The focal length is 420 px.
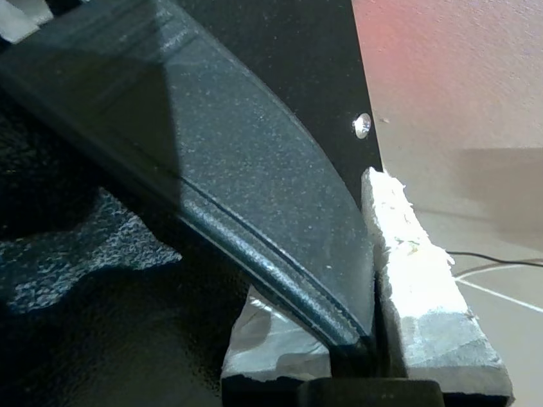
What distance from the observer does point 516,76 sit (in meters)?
0.287

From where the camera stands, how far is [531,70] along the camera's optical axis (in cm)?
27.7

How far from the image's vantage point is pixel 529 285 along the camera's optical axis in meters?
0.554

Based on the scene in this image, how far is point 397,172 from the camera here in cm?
49.4

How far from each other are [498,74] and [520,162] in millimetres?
104

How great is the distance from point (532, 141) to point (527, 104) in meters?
0.044

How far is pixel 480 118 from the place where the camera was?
13.49 inches

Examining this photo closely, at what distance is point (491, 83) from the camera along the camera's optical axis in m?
0.306

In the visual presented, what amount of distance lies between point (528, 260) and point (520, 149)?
22.1cm

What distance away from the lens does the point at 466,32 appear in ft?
0.928

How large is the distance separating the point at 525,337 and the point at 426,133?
1.369ft

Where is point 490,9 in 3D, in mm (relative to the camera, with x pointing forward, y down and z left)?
(258, -127, -143)

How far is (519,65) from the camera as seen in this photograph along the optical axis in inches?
11.02

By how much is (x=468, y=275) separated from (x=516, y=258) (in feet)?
0.461

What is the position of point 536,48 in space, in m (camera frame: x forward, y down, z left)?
(0.261, -0.104, -0.177)

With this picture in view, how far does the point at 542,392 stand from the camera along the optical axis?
1.817 feet

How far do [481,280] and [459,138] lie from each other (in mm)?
347

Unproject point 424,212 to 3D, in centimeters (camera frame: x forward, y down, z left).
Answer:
(54.1, 1.3, -20.6)
